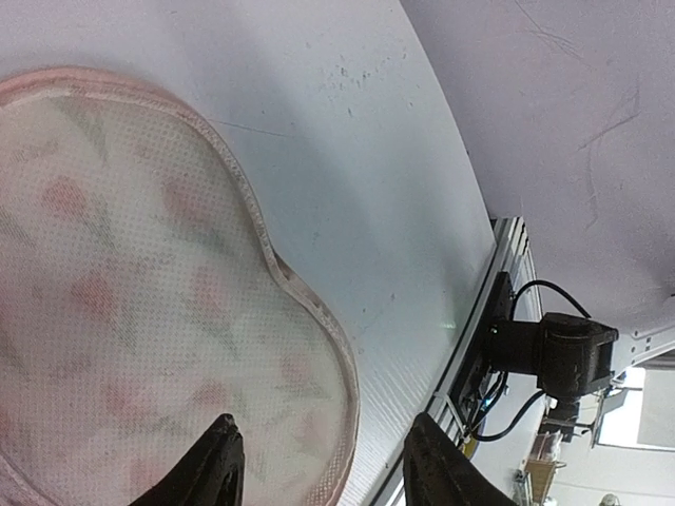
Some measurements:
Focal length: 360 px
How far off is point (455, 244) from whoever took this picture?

approximately 36.6 centimetres

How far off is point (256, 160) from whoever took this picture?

approximately 19.7 centimetres

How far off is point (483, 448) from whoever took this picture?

approximately 42.0 centimetres

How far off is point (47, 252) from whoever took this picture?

approximately 11.9 centimetres

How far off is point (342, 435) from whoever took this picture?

approximately 24.0 centimetres

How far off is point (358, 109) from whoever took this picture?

approximately 25.9 centimetres

